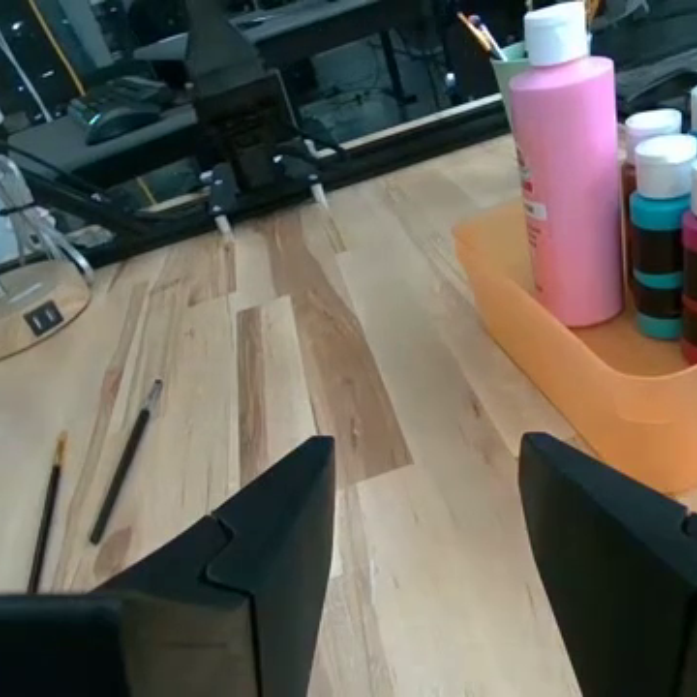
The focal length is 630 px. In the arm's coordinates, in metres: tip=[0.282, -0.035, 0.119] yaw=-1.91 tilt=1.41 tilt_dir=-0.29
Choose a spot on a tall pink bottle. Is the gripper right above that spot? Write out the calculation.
Tall pink bottle: pixel (566, 90)
Spot straight below the gripper: below the picture
Error right in the picture ≈ 0.080 m
Error up in the picture ≈ 0.222 m
Picture right, in the arm's axes = (cos(yaw), sin(yaw)) = (cos(-1.91), sin(-1.91)) = (-0.333, -0.943)
Picture up, in the arm's axes = (-sin(yaw), cos(yaw)) = (0.943, -0.333)
Move = error right * picture right + error up * picture up = 0.080 * (-0.333, -0.943) + 0.222 * (0.943, -0.333) = (0.183, -0.149) m
Target = tip + move = (0.282, -0.035) + (0.183, -0.149) = (0.465, -0.184) m
Length of the move = sqrt(0.183^2 + (-0.149)^2) = 0.236 m
Lined up (within 0.02 m)? 0.236 >= 0.02, so no
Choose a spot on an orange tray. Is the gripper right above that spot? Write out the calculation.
Orange tray: pixel (678, 423)
Spot straight below the gripper: below the picture
Error right in the picture ≈ 0.076 m
Error up in the picture ≈ 0.096 m
Picture right, in the arm's axes = (cos(yaw), sin(yaw)) = (cos(-1.91), sin(-1.91)) = (-0.333, -0.943)
Picture up, in the arm's axes = (-sin(yaw), cos(yaw)) = (0.943, -0.333)
Move = error right * picture right + error up * picture up = 0.076 * (-0.333, -0.943) + 0.096 * (0.943, -0.333) = (0.065, -0.104) m
Target = tip + move = (0.282, -0.035) + (0.065, -0.104) = (0.347, -0.139) m
Length of the move = sqrt(0.065^2 + (-0.104)^2) = 0.123 m
Lined up (within 0.02 m)? 0.123 >= 0.02, so no
